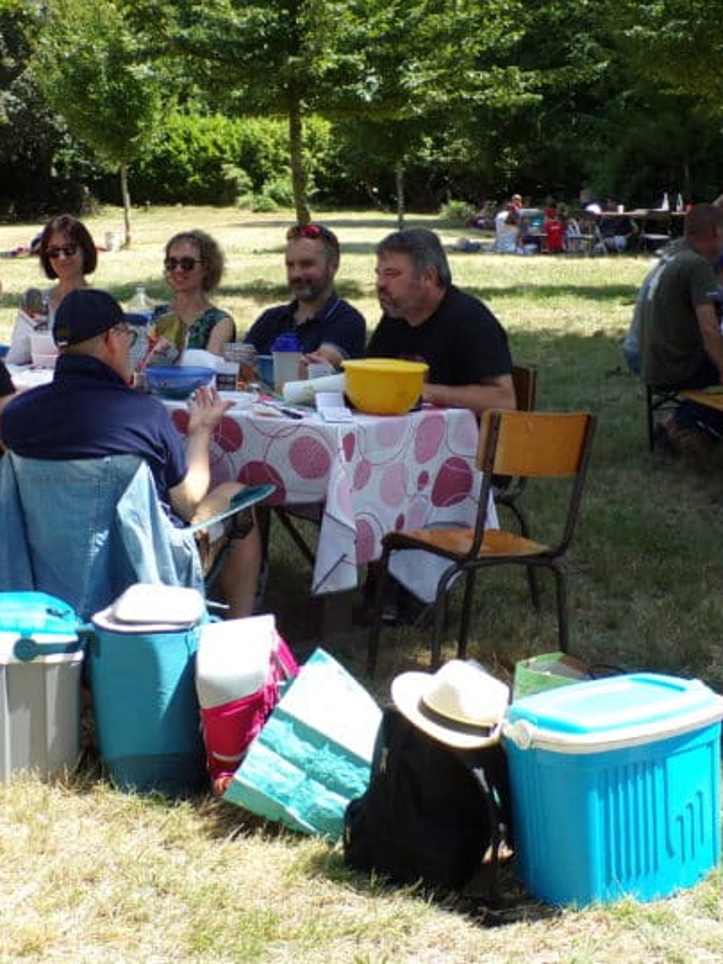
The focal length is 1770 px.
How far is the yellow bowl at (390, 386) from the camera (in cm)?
545.9
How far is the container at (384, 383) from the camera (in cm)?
545.9
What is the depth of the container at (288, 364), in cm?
561.9
